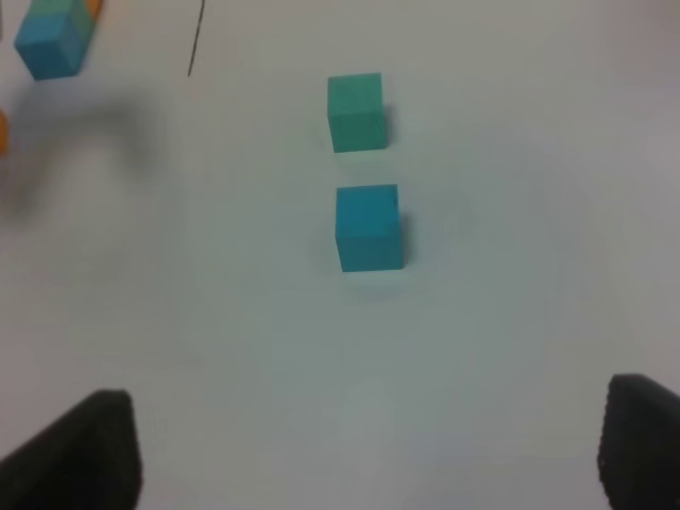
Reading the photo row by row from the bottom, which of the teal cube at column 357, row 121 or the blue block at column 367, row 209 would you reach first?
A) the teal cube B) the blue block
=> B
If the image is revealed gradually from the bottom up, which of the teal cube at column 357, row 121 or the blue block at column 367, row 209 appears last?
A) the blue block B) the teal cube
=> B
